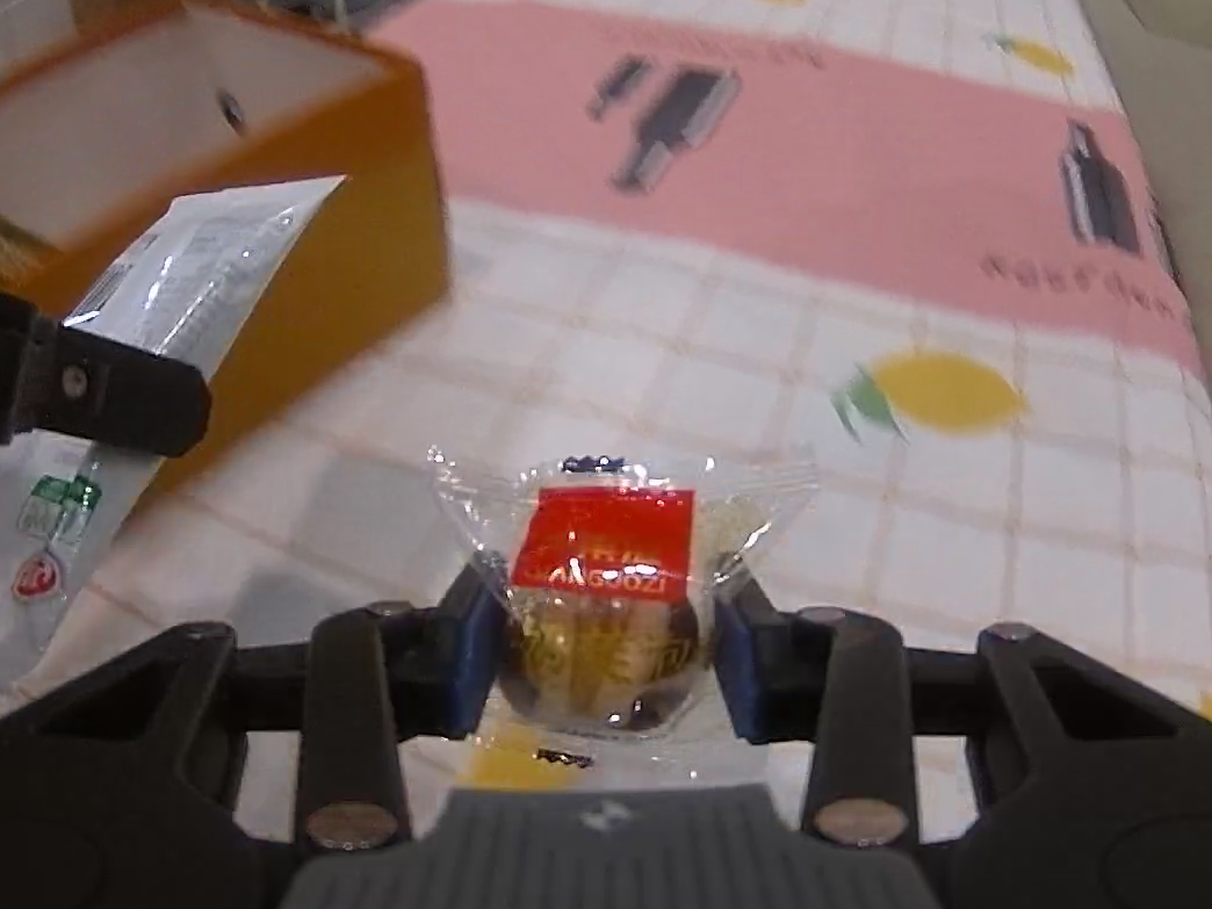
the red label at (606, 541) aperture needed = 2 centimetres.
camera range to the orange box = 41 centimetres.
